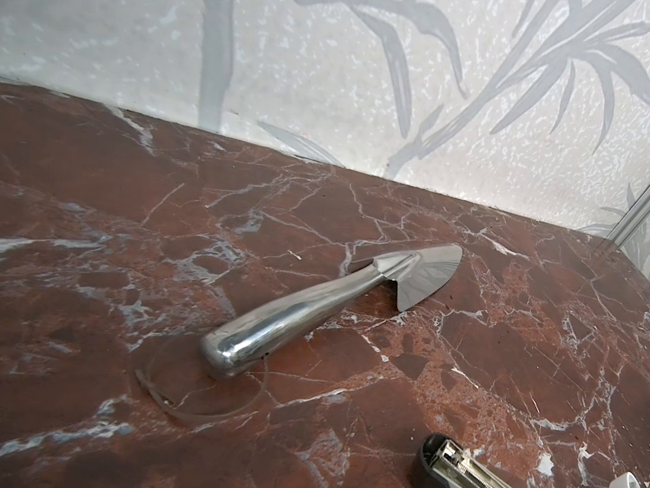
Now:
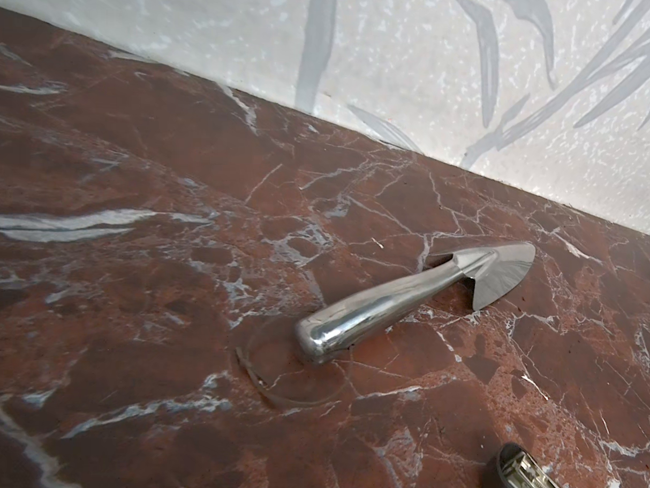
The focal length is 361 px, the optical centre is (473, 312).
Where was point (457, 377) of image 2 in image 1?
[384, 376]
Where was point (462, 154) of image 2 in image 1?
[384, 165]
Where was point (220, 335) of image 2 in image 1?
[117, 359]
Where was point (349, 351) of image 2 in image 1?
[264, 360]
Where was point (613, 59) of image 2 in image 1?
[518, 69]
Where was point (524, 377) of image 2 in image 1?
[454, 369]
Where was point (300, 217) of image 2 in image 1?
[207, 235]
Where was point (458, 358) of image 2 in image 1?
[385, 358]
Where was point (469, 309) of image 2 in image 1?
[395, 311]
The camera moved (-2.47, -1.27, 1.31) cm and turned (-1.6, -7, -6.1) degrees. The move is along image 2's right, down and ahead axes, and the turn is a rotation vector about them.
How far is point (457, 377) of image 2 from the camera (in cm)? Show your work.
Match in image 1: (384, 376)
Lens distortion: small
Without the rotation = (384, 376) rotated by (1.6, 7, 6.1) degrees = (424, 357)
Disparity in x = 424 − 457 = -33 px
Pixels from centre = 424 − 473 = -49 px
Depth = (focal length × move right − pixels from centre × move ahead) ÷ disparity = (361 × (-2.47) − (-49) × 1.31) ÷ (-33) = (-891.67 − (-64.19)) ÷ (-33) = -827.48 ÷ (-33) = 25.1 cm
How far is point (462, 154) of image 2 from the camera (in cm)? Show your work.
Match in image 1: (384, 165)
Lens distortion: small, but non-square pixels can throw off triangulation
Depth ≈ 48.5 cm
